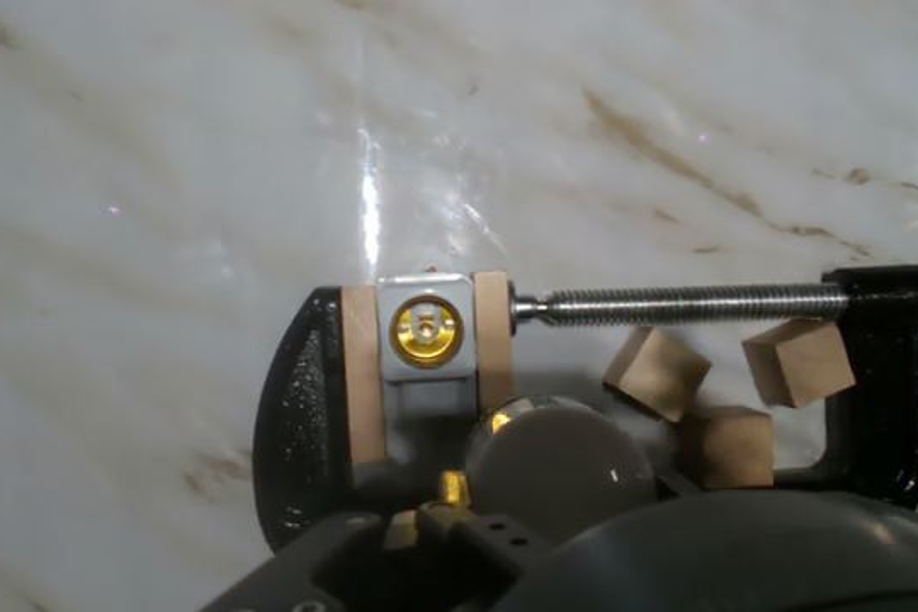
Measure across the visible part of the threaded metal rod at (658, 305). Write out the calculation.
True size ≈ 14.5 cm
Edge pixels: (512, 310), (848, 300)
Apparent size = √((848 - 512)² + (310 - 300)²) = 336 px
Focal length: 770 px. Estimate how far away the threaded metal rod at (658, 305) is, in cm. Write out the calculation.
Depth = focal length · true size / apparent size = 770 · 14.5 / 336 = 33.2 cm
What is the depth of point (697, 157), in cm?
35.1
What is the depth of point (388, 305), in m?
0.31
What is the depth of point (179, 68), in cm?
34.6
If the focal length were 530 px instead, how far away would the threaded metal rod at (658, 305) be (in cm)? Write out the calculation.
Depth = focal length · true size / apparent size = 530 · 14.5 / 336 = 22.9 cm
